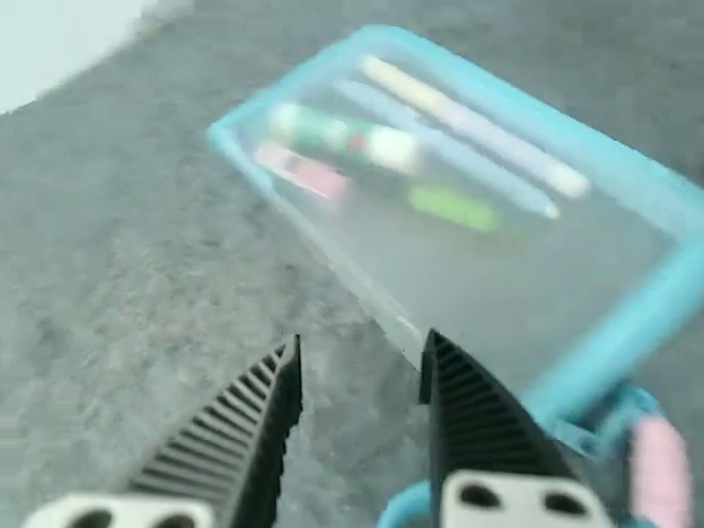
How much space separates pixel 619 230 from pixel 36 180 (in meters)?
0.326

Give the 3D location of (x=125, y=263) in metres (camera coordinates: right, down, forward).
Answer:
(-0.116, -0.001, 0.257)

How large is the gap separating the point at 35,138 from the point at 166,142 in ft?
0.364

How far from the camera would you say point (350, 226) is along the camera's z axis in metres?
0.229

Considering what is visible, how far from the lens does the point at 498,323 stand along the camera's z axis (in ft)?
0.627

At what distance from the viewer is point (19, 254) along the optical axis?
0.282m

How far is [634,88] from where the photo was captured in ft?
0.726

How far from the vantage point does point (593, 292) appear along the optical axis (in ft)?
0.615

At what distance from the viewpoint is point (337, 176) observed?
0.798 feet

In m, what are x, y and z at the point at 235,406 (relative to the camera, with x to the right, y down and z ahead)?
(-0.023, 0.028, 0.099)

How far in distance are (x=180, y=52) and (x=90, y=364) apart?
0.730 feet

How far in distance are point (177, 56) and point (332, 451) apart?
0.286 m

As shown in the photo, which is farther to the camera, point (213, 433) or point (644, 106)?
point (644, 106)

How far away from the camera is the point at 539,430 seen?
9.1 centimetres

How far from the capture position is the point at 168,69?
0.337m

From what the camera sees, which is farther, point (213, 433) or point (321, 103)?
point (321, 103)

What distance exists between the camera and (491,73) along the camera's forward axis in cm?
24.8

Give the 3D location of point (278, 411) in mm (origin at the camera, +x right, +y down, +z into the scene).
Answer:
(-15, 30, 104)

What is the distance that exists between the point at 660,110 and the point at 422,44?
0.122m

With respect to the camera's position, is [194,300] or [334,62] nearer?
[194,300]

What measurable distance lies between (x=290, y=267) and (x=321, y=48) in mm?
152

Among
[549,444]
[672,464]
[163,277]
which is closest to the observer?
[549,444]

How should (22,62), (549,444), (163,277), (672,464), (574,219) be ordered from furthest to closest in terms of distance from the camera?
(22,62) → (163,277) → (574,219) → (672,464) → (549,444)
